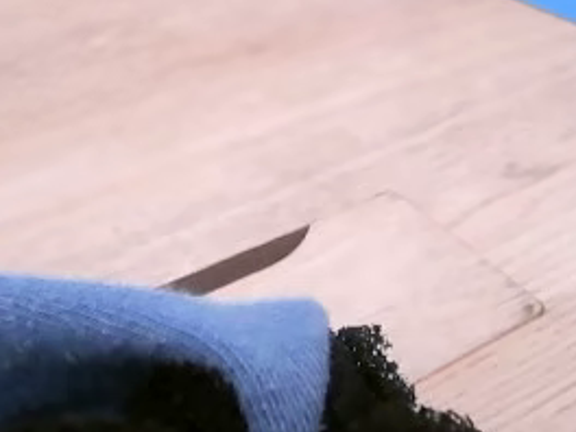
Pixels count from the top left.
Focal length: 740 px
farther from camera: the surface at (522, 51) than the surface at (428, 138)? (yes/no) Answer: Yes
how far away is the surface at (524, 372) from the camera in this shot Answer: 22.3 centimetres
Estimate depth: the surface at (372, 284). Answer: 25.3 centimetres
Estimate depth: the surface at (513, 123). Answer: 33.2 centimetres
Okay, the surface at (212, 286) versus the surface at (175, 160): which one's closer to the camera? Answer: The surface at (212, 286)
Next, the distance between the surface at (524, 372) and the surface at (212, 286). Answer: 9.8 centimetres
